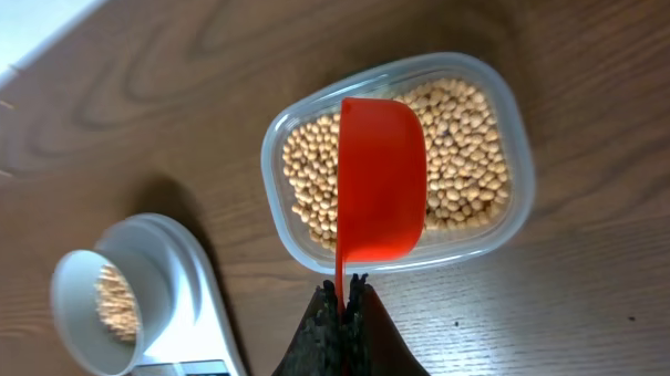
Depth-wise, the spot at pixel (x=178, y=333) or the spot at pixel (x=648, y=218): which comes first? Reply in plain English.
The spot at pixel (x=648, y=218) is in front.
Find the depth of the spot at pixel (x=650, y=329). Reply in plain English.
Maybe 22.9 cm.
distance from camera to the spot at pixel (x=467, y=274)? Reply in plain English.
Roughly 27.1 cm.
